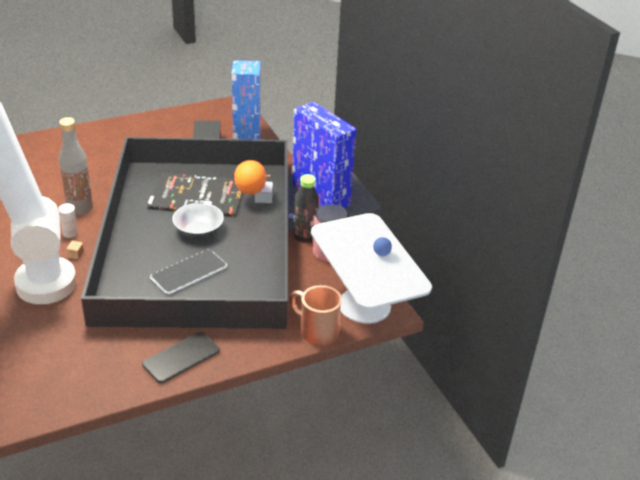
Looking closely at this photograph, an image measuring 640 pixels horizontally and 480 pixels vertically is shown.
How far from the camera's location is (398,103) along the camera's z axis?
7.689 ft

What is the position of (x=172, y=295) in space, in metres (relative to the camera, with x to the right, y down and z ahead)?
(-0.307, 0.115, 1.850)

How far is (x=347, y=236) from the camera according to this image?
182.2 cm

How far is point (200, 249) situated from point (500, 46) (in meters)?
0.78

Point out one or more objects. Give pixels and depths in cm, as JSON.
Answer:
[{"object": "mug", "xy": [316, 321], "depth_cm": 171.9}, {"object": "box", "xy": [324, 153], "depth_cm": 203.5}]

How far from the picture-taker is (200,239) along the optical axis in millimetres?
2003

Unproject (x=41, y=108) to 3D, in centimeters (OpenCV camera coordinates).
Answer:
(-114.1, -53.9, 364.6)

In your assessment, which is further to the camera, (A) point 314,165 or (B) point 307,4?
(B) point 307,4

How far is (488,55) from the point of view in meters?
1.92

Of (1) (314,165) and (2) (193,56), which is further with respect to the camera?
(2) (193,56)

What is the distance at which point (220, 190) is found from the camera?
7.023 ft

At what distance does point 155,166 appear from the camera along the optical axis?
2229 mm

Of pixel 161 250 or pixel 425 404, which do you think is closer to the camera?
pixel 161 250

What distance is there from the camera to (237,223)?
205.6 cm

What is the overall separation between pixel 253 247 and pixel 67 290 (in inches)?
16.24

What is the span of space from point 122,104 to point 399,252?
2.23 m

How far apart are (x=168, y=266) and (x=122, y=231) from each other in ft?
0.55

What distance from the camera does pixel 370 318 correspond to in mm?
1813
